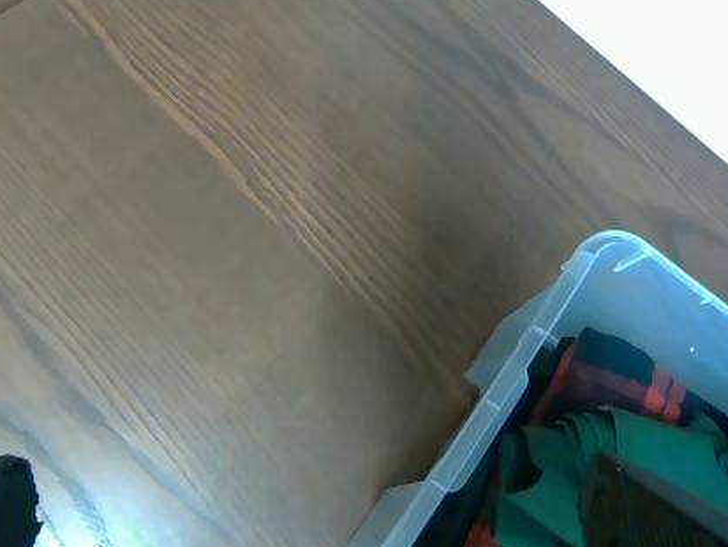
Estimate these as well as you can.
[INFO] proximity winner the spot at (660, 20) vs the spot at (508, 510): the spot at (508, 510)
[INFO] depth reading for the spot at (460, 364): 45cm
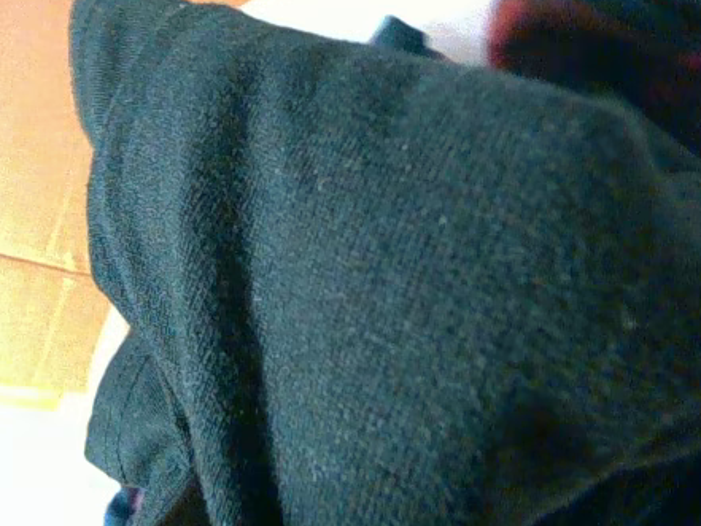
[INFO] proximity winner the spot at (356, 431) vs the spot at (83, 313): the spot at (356, 431)
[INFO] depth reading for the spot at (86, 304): 82cm
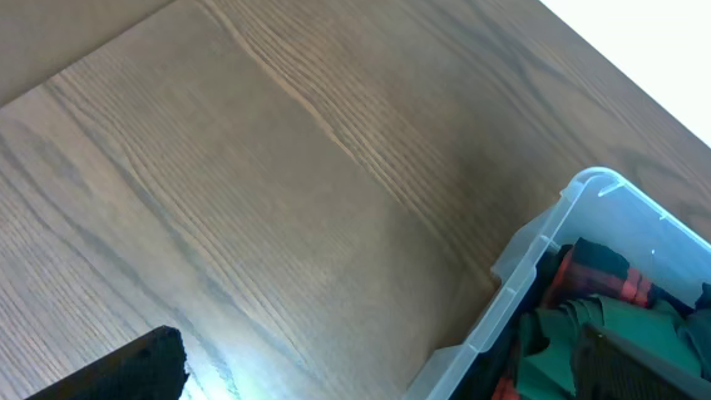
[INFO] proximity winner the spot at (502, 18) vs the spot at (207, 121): the spot at (207, 121)
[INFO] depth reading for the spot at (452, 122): 48cm
